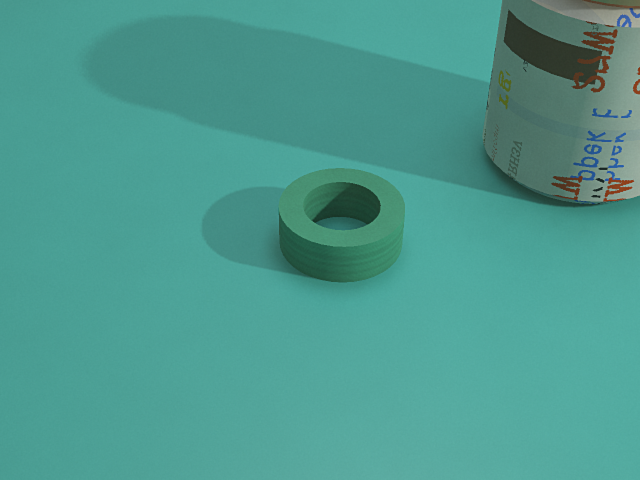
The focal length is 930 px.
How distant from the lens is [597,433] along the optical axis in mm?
318

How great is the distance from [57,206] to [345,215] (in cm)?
12.7

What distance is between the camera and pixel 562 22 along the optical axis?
0.362 metres

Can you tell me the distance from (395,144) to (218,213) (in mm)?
97

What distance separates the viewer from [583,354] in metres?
0.346

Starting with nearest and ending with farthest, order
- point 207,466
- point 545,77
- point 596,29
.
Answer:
point 207,466 < point 596,29 < point 545,77

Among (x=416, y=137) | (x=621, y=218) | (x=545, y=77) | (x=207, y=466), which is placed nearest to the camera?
(x=207, y=466)

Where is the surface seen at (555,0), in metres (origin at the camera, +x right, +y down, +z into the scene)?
(0.092, -0.094, 0.363)

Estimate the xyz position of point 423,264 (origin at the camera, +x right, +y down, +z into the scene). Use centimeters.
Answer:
(4.3, 1.0, 38.3)

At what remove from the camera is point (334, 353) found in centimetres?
34.5

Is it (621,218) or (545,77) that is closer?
(545,77)

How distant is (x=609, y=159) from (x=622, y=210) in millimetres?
31

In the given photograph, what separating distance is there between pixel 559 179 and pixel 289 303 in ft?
0.435

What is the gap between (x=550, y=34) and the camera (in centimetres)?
36.8

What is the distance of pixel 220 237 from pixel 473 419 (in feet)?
0.446

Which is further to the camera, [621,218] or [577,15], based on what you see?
[621,218]

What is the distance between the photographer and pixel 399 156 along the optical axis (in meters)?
0.442

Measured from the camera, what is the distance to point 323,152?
0.443 meters

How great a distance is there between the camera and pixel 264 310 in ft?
1.188

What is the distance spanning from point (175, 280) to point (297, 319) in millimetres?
54

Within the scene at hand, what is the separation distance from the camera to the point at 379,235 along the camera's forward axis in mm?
368

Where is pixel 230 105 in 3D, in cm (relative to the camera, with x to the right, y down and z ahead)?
(-4.6, -6.9, 47.4)

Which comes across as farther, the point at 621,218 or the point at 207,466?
the point at 621,218
